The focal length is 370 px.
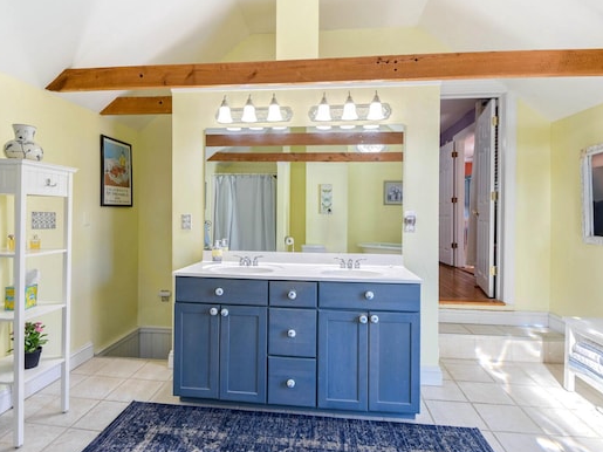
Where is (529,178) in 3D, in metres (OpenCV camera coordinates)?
(2.10, -0.44, 3.47)

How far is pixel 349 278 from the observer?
7.31 feet

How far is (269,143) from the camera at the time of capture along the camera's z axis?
9.46ft

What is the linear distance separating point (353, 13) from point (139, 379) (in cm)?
333

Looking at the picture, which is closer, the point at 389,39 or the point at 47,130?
the point at 47,130

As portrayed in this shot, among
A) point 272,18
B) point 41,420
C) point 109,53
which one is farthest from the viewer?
point 272,18

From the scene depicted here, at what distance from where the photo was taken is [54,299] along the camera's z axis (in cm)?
266

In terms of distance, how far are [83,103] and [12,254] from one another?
151 cm

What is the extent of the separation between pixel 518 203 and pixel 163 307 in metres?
3.56

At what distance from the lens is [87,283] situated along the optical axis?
2994mm

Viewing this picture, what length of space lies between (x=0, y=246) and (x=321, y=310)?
2026 millimetres

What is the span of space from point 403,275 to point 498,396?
1147 millimetres

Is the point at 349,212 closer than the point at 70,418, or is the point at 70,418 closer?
the point at 70,418

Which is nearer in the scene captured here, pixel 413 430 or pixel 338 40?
pixel 413 430

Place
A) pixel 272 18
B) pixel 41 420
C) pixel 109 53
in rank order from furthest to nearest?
pixel 272 18 → pixel 109 53 → pixel 41 420

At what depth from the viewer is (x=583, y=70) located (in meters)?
2.19

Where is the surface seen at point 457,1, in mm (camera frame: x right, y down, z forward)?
(1118, -1617, 2694)

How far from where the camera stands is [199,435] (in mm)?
2036

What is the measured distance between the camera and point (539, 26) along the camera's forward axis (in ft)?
8.16

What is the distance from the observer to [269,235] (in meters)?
2.90

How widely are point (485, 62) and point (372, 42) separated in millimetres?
1236

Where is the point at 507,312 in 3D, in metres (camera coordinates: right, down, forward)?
(1.93, 0.81, 3.51)

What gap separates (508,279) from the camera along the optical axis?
3.49 m
